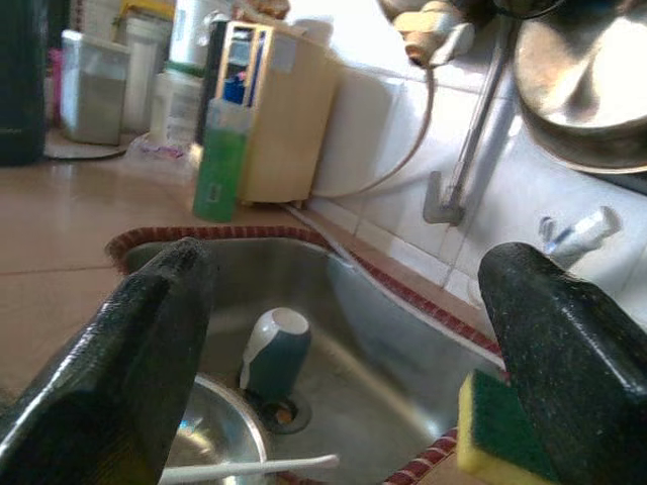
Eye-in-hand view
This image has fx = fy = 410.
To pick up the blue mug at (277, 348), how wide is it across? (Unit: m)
0.075 m
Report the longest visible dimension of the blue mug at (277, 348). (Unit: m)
0.121 m
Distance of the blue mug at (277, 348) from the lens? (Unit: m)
0.503 m
